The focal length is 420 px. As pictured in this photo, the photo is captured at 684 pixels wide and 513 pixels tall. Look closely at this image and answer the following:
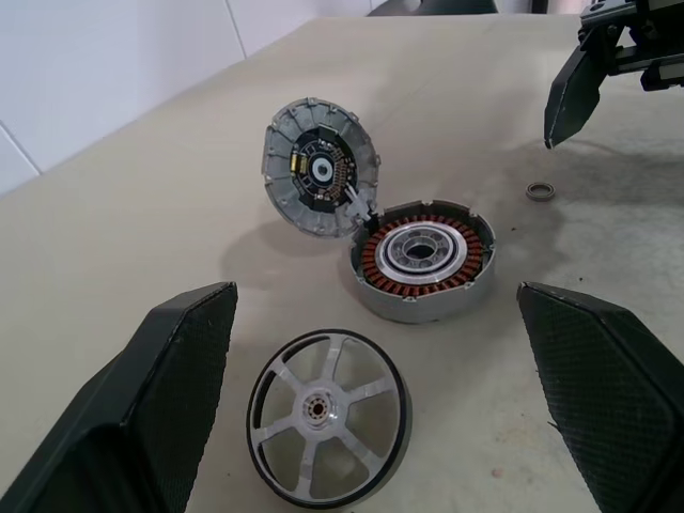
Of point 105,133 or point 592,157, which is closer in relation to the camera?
point 592,157

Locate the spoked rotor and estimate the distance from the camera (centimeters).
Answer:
(329, 415), 19.5 centimeters

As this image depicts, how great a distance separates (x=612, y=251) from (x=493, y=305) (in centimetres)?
8.3

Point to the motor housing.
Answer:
(424, 260)

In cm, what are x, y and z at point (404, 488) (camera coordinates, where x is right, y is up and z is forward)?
(2.8, -10.2, 18.9)

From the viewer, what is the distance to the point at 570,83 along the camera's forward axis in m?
0.24

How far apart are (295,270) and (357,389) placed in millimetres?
124

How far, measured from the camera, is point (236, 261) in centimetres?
32.1

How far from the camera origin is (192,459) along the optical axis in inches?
2.91

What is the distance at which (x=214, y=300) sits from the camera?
0.09 metres

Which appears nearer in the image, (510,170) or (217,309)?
(217,309)

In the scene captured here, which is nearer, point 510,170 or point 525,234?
point 525,234

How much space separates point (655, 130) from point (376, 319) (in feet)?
0.89

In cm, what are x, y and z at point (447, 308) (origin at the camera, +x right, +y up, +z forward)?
(6.1, -2.7, 24.4)

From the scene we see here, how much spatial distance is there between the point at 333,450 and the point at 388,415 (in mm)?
34

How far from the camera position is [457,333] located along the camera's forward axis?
0.24 meters

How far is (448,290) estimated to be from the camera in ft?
0.77

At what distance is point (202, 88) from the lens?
0.63 metres

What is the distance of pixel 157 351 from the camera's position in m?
0.07

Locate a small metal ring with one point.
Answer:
(542, 191)

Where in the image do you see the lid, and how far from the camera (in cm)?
(322, 167), 26.4 cm
